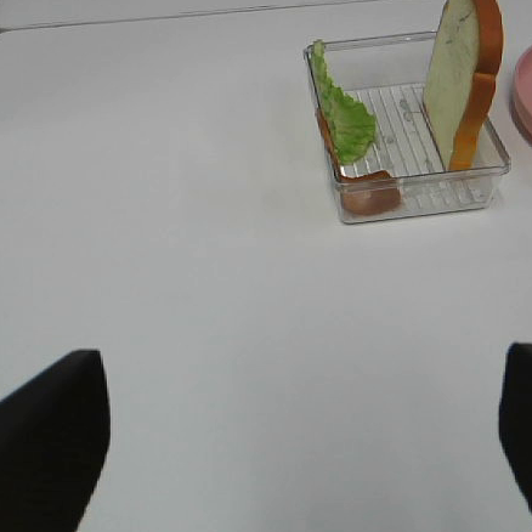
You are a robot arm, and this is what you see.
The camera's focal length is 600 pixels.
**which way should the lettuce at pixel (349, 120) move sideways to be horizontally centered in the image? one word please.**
Left

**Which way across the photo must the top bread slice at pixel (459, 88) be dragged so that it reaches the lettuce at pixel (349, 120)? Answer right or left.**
Left

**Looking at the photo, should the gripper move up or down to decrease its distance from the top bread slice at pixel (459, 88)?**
Up

